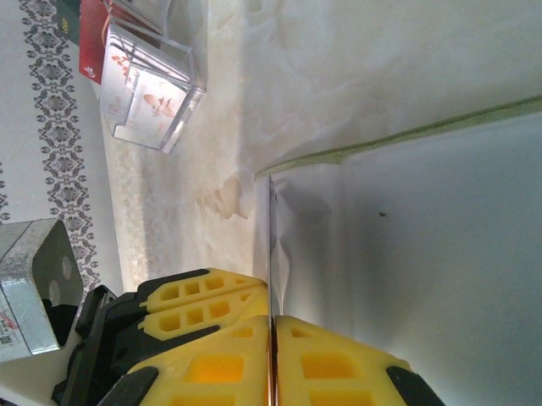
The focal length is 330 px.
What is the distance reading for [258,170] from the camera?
181mm

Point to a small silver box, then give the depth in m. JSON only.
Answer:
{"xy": [34, 283], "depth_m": 0.116}

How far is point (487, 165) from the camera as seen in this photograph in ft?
0.265

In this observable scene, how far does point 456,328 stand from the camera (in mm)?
89

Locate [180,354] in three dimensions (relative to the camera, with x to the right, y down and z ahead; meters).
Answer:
(-0.019, 0.031, 0.069)

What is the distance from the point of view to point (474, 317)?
85 mm

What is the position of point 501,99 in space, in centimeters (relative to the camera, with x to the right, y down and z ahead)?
(5.7, -2.7, 8.2)

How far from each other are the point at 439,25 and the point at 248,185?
12.3cm

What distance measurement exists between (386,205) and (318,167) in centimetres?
3.9

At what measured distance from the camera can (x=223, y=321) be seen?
0.490ft

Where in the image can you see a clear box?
[148, 94]

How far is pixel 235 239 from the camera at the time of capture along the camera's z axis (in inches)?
8.47

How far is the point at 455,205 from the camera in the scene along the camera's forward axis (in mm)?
88

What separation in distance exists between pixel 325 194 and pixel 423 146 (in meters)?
0.047

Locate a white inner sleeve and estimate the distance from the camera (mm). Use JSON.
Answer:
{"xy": [423, 255], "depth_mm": 97}

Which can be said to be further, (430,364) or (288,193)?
(288,193)

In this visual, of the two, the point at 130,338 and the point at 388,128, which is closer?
the point at 388,128

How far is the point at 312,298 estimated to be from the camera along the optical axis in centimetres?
14.4

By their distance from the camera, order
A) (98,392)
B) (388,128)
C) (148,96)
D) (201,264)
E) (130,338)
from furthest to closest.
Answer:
(201,264) > (148,96) > (130,338) > (98,392) > (388,128)

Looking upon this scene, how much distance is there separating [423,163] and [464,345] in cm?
5.1
